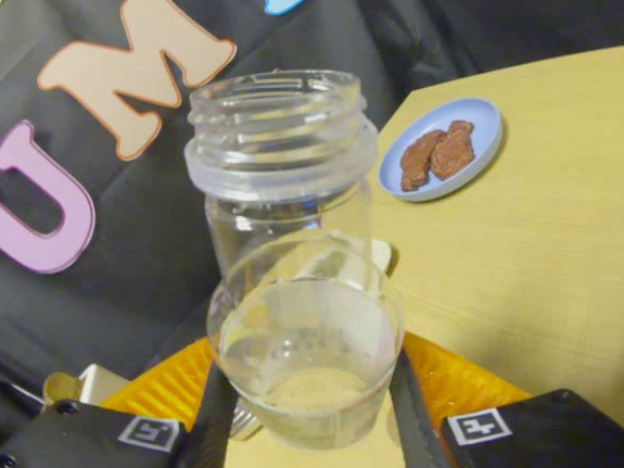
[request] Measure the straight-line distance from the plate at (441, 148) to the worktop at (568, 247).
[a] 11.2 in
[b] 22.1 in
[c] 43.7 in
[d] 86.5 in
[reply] [a] 11.2 in
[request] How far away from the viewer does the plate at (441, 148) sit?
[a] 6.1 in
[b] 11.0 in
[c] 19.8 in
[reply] [c] 19.8 in
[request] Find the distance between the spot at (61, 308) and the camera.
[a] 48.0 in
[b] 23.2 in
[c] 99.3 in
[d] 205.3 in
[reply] [b] 23.2 in
